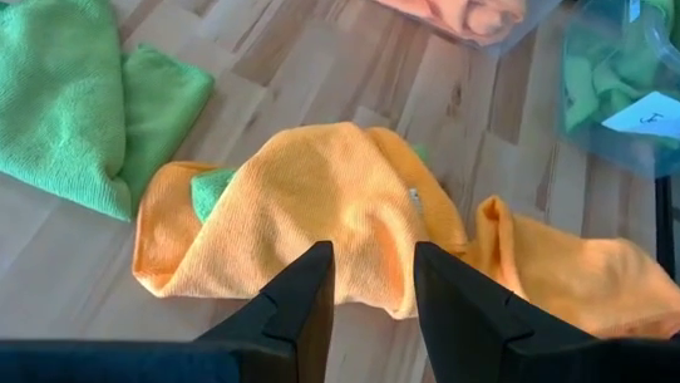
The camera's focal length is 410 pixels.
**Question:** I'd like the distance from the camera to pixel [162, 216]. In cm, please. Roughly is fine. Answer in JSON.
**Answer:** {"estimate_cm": 31}

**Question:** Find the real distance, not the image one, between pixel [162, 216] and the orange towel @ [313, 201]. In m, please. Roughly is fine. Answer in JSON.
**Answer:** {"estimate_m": 0.12}

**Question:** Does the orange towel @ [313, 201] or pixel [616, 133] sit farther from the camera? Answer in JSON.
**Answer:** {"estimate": "pixel [616, 133]"}

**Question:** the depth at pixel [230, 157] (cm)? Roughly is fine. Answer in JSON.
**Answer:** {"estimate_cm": 35}

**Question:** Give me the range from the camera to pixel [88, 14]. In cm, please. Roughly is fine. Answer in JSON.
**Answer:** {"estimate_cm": 35}

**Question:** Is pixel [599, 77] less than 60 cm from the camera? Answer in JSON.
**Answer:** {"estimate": true}

